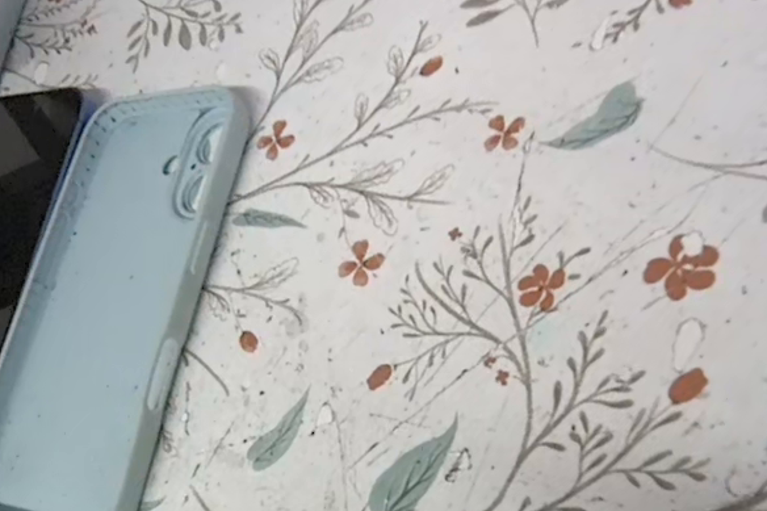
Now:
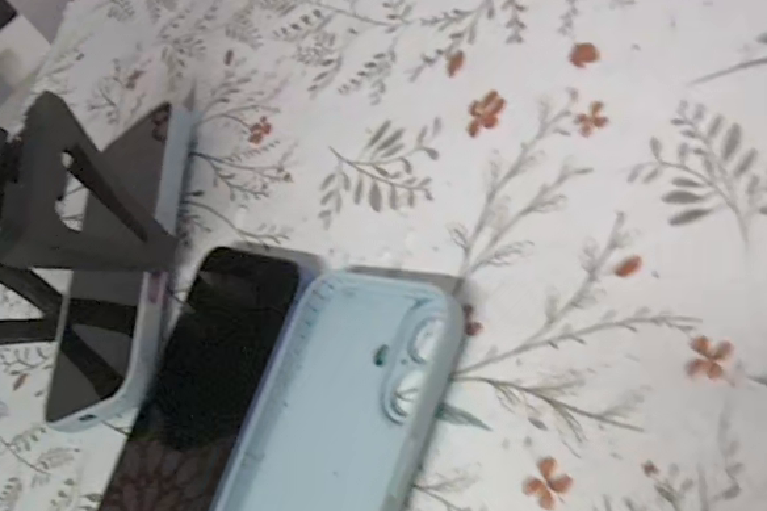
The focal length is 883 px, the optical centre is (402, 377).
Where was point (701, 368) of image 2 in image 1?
[498, 142]
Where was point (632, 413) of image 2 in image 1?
[437, 189]
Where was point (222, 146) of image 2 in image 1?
[20, 8]
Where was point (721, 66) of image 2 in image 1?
out of view
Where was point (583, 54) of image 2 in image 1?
out of view
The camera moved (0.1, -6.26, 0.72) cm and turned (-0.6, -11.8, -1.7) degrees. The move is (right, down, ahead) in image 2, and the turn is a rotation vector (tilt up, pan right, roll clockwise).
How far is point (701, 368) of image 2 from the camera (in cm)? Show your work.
In image 1: (498, 142)
Lens distortion: small, but non-square pixels can throw off triangulation
Depth by eye ≈ 23.6 cm
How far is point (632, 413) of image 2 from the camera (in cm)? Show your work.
In image 1: (437, 189)
Lens distortion: small, but non-square pixels can throw off triangulation
Depth by eye ≈ 24.4 cm
